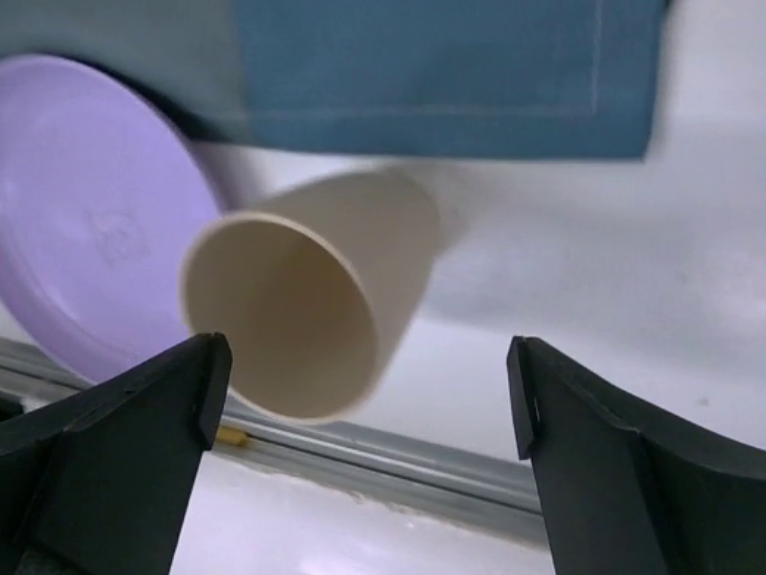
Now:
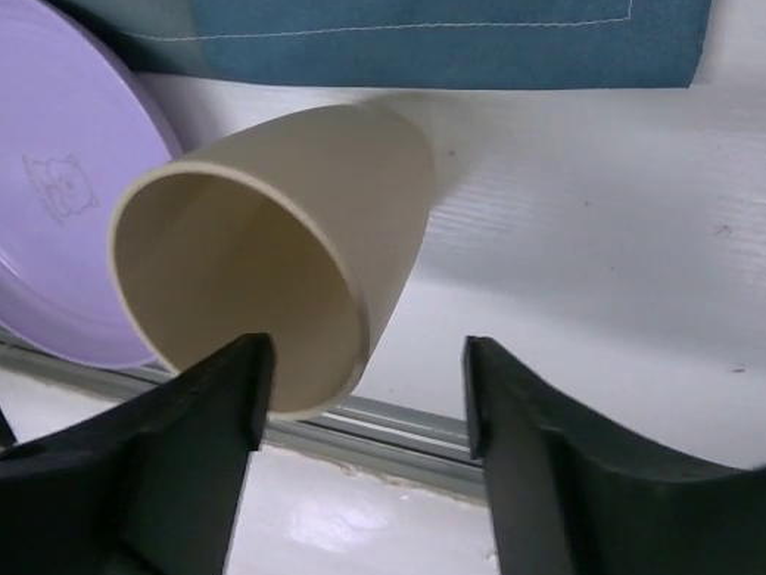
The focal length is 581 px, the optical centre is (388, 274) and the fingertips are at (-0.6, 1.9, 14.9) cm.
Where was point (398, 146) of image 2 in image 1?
[411, 204]
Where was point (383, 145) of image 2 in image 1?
[399, 203]
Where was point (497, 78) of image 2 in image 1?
[492, 150]
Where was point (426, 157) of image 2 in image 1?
[433, 213]
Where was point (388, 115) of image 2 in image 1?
[402, 180]
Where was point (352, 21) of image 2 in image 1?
[375, 104]
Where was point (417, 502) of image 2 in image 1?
[422, 529]
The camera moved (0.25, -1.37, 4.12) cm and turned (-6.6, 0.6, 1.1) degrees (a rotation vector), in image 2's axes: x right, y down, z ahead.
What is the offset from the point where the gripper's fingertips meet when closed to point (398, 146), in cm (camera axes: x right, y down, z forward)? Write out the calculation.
Same point in image 1: (411, 204)
Lens distortion: small
Corrected for the turn = (411, 204) rotated by (6.6, -0.6, -1.1) degrees = (403, 134)
Shift in y = 134 - 146 = -12 px
Pixels from centre = 134 - 274 = -140 px
Depth = (focal length * move down - pixels from centre * move ahead) / shift = (581 * (-1.37) - (-140) * 4.12) / (-12) = (-795.97 - (-576.8)) / (-12) = -219.17 / (-12) = 18.3 cm
Right of the camera = (x - centre x) * depth / focal length = (398 - 388) * 18.3 / 581 = 0.3 cm
Down from the camera = (y - centre y) * depth / focal length = (146 - 274) * 18.3 / 581 = -4.0 cm
Offset = (right, down, depth) - fingertips = (0.3, -4.0, 18.3) - (-0.6, 1.9, 14.9) = (0.9, -5.9, 3.4) cm
Would closing now pinch that exact spot? no
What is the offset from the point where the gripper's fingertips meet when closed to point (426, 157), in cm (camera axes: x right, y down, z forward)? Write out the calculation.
Same point in image 1: (433, 213)
Lens distortion: small, but the shift is too small to rely on once the turn is undone
Depth: about 21.4 cm
Right of the camera = (x - centre x) * depth / focal length = (426 - 388) * 21.4 / 581 = 1.4 cm
Down from the camera = (y - centre y) * depth / focal length = (157 - 274) * 21.4 / 581 = -4.3 cm
Offset = (right, down, depth) - fingertips = (1.4, -4.3, 21.4) - (-0.6, 1.9, 14.9) = (2.0, -6.2, 6.5) cm
Would closing now pinch that exact spot? no
